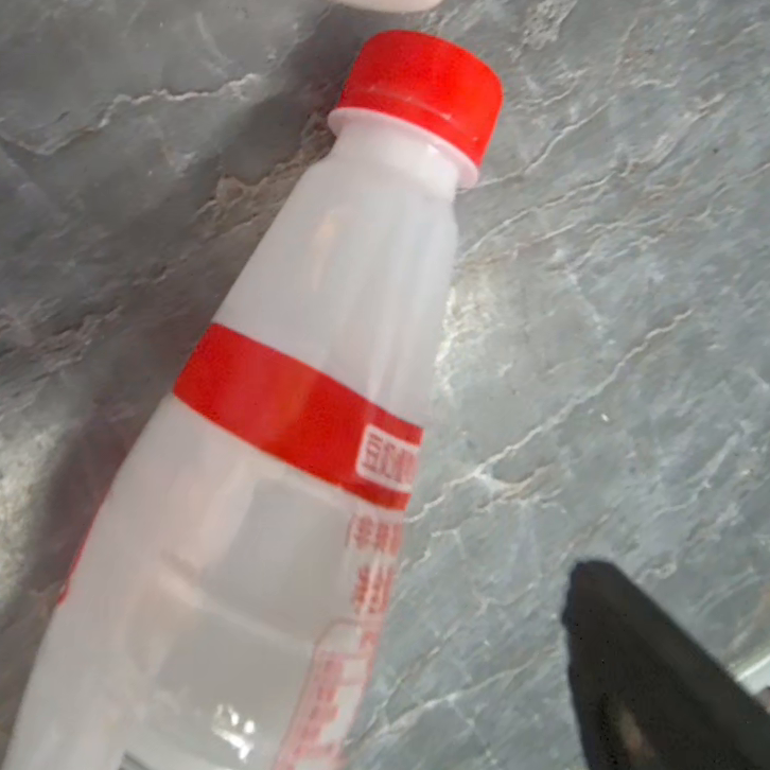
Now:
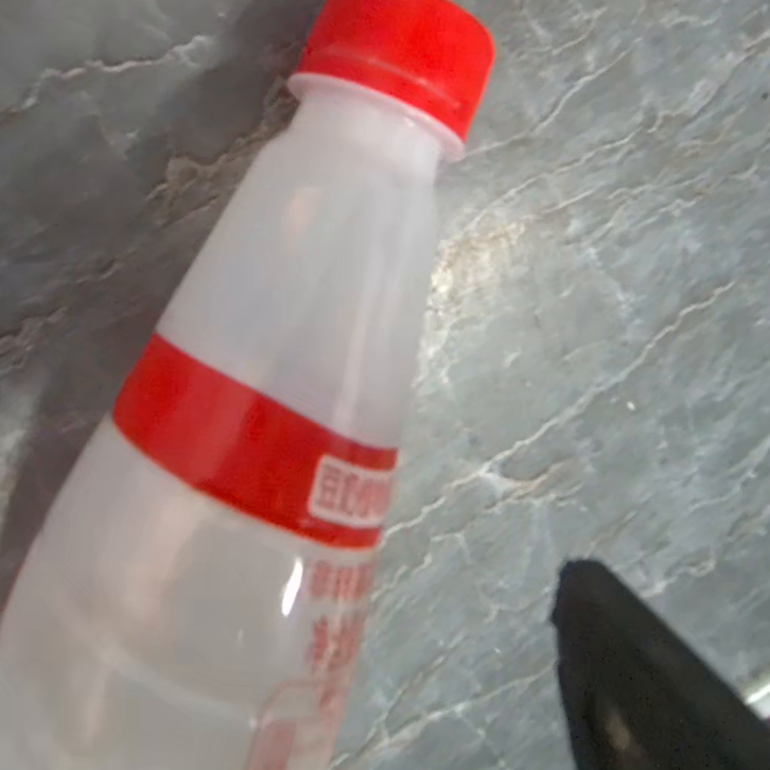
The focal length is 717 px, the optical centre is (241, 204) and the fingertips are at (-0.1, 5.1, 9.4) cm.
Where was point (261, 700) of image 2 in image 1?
[317, 632]
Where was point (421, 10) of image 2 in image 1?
[446, 59]
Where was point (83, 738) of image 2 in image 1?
[159, 670]
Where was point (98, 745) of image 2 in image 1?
[173, 674]
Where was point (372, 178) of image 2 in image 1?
[406, 195]
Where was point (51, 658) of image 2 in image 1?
[128, 603]
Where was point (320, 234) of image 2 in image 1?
[363, 239]
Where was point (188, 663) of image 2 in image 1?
[255, 599]
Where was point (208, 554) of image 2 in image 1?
[273, 505]
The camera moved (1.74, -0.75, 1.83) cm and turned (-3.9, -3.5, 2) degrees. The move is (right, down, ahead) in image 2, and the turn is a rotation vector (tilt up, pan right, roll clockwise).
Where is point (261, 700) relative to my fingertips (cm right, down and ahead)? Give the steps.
In image 1: (317, 632)
Lens distortion: small
Without the rotation = (317, 632) rotated by (3.9, 3.5, -2) degrees = (372, 568)
Disparity in y = 568 - 700 = -132 px
Pixels from centre = 568 - 204 = 364 px
Depth = (focal length * move down - pixels from centre * move ahead) / disparity = (717 * (-0.75) - 364 * 1.83) / (-132) = (-537.75 - 666.12) / (-132) = -1203.87 / (-132) = 9.1 cm
Right of the camera: about 0.2 cm
Down from the camera: about 5.9 cm
Offset = (right, down, depth) - fingertips = (0.2, 5.9, 9.1) - (-0.1, 5.1, 9.4) = (0.3, 0.8, -0.3) cm
If I closed now, would that point be between the fingertips? yes
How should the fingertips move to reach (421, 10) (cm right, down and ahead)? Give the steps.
In image 1: (446, 59)
Lens distortion: small
Without the rotation = (446, 59) rotated by (3.9, 3.5, -2) degrees = (492, -4)
Disparity in x = 492 - 421 = 71 px
Pixels from centre = 492 - 241 = 251 px
Depth = (focal length * move right - pixels from centre * move ahead) / disparity = (717 * 1.74 - 251 * 1.83) / 71 = (1247.58 - 459.33) / 71 = 788.25 / 71 = 11.1 cm
Right of the camera: about 2.8 cm
Down from the camera: about -2.8 cm
Offset = (right, down, depth) - fingertips = (2.8, -2.8, 11.1) - (-0.1, 5.1, 9.4) = (2.9, -7.9, 1.7) cm
If I closed now, would that point be between the fingertips? no
